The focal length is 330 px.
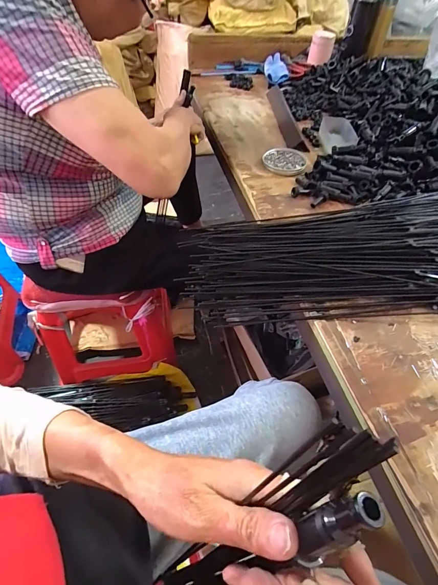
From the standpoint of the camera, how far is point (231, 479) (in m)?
0.205

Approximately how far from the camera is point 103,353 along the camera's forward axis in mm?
1168

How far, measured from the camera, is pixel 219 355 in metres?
1.161

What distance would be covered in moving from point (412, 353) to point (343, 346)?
0.086m

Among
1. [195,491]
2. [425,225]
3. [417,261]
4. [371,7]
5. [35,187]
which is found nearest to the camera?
[195,491]

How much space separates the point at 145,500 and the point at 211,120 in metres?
0.789

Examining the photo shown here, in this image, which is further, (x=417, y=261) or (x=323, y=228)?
(x=323, y=228)

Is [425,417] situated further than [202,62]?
No

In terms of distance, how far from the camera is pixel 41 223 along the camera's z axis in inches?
24.55

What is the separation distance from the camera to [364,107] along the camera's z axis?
785 millimetres

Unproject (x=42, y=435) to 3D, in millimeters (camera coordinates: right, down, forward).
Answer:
(-154, 124, 283)

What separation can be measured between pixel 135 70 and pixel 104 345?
1.631 m

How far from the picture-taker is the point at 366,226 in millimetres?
510

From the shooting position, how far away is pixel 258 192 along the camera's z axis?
0.610 m

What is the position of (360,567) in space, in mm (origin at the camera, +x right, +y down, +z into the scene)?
(74, 144, 171)

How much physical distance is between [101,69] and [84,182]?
221 millimetres

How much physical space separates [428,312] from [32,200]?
68.5 cm

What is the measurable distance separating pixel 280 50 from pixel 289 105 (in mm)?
281

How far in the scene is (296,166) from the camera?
0.652 meters

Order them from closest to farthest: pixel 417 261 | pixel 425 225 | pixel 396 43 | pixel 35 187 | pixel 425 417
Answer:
pixel 425 417
pixel 417 261
pixel 425 225
pixel 35 187
pixel 396 43

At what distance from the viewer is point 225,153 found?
0.702 metres

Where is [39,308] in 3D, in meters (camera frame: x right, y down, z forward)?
(-0.436, 0.038, 0.793)

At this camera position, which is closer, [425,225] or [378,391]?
[378,391]
